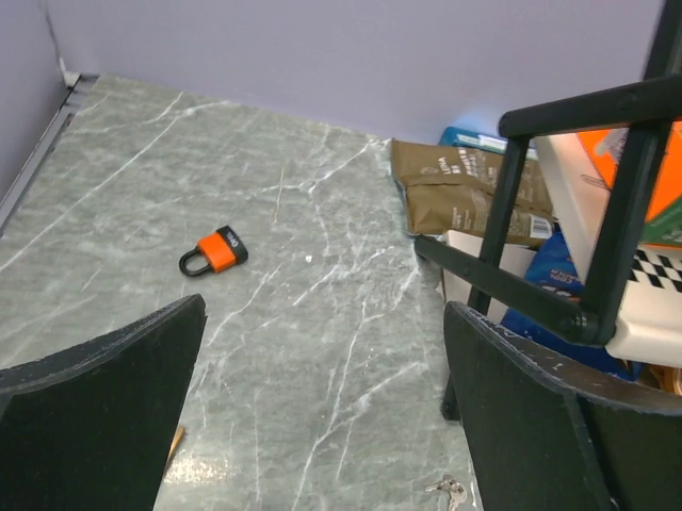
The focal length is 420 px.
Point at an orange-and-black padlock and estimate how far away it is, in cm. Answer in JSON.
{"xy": [213, 252], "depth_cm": 46.4}
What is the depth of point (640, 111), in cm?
24.7
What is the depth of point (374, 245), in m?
0.560
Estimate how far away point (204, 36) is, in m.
0.570
